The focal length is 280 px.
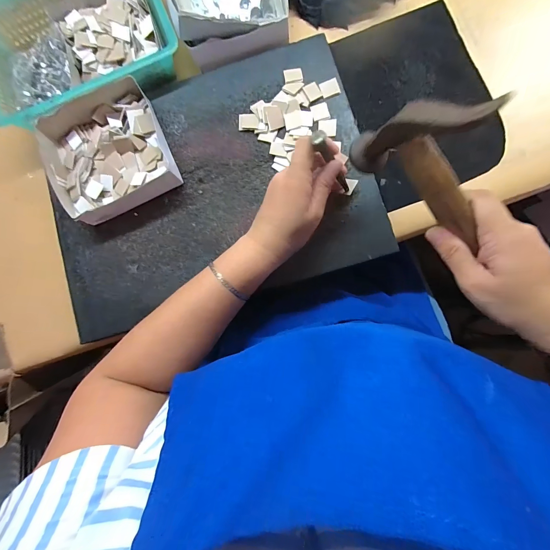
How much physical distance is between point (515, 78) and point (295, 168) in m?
0.331

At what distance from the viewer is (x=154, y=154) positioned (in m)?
0.352

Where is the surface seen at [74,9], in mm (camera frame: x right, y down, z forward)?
(-272, -360, 385)

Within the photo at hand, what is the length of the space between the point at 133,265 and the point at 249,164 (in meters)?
0.192

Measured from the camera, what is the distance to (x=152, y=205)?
360 mm

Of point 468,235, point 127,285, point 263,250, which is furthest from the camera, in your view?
point 127,285

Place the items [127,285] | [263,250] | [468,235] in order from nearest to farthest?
[468,235]
[263,250]
[127,285]

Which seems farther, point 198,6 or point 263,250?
point 198,6

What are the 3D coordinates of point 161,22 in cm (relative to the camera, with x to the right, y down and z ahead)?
(-13.8, -30.6, 34.4)

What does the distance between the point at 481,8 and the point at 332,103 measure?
0.795 feet

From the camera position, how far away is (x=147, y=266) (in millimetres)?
352

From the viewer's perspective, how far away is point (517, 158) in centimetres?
35.2

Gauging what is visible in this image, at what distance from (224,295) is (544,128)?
436 millimetres

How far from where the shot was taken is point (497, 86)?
1.183 feet

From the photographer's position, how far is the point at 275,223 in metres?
0.288

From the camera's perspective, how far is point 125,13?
375 millimetres

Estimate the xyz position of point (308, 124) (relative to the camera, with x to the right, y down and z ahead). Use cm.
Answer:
(4.1, -18.7, 35.3)

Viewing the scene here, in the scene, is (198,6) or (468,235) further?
(198,6)

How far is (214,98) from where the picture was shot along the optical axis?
36.5 centimetres

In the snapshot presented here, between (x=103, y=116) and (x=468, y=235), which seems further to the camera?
(x=103, y=116)

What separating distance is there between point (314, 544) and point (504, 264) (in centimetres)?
22.3

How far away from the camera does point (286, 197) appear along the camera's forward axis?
0.917 ft

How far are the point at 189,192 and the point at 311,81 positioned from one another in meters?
0.207
